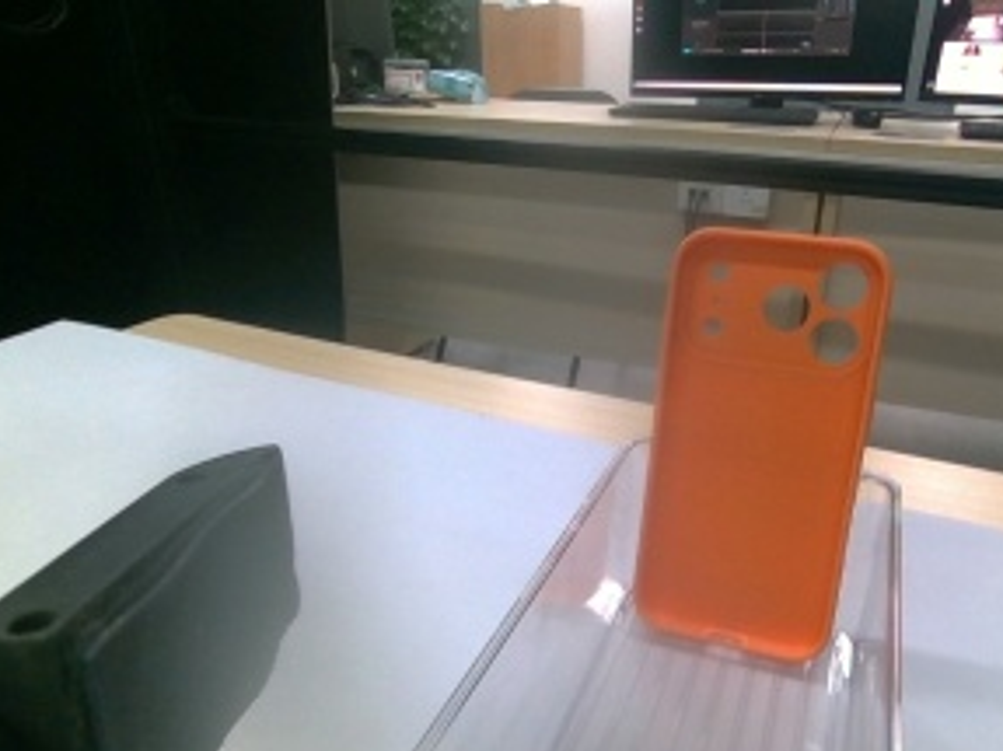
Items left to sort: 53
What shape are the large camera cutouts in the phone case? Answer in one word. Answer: Round
The orange case at (763,448) — how long is it? Report lengths in inches. Number only. Answer: 6.1
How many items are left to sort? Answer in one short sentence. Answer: There are 53 items left to sort.
In this image, is the orange case at (763,448) narrower than 5 inches? Answer: Yes
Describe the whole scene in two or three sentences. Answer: An orange phone case stands upright in a clear plastic tray on a table, with a dark gripper part reaching in from the lower left. Behind it is a desk with monitors and a few small items, and a large dark area fills the upper left.
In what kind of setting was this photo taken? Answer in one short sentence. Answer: It was taken indoors in an office-like room.
Find the distance between the orange case at (763,448) and the camera. Report lengths in inches. Number only. Answer: 10.9
